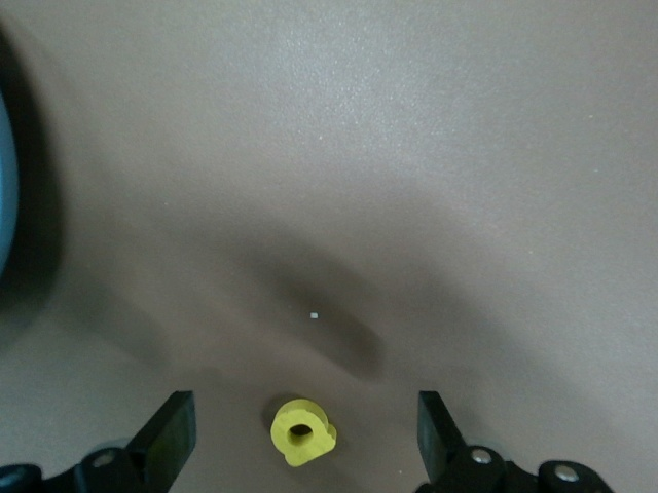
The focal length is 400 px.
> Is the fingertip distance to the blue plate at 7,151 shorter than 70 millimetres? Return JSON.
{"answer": false}
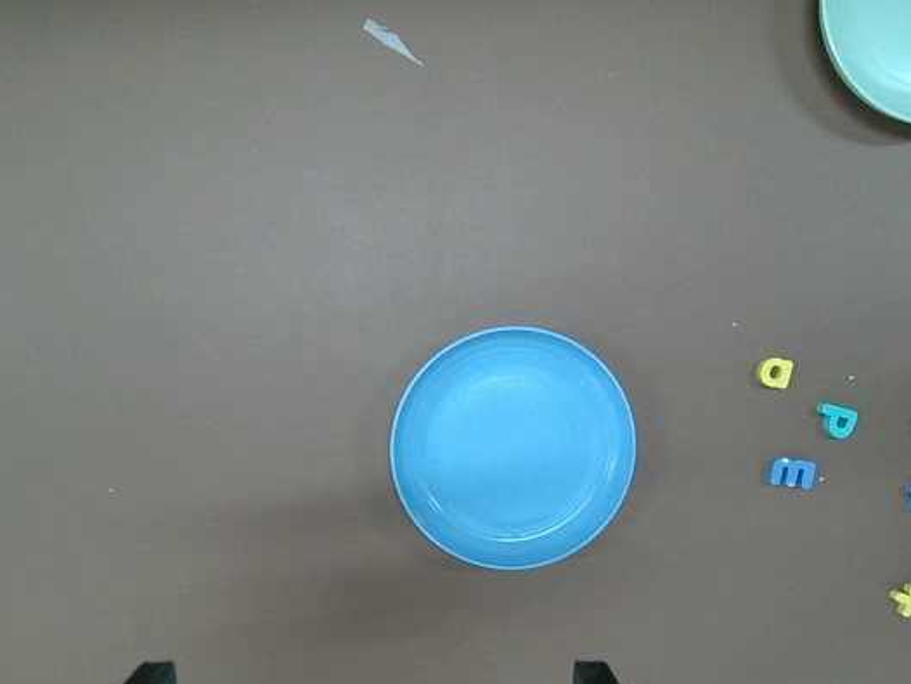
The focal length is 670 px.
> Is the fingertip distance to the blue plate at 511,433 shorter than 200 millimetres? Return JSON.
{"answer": false}
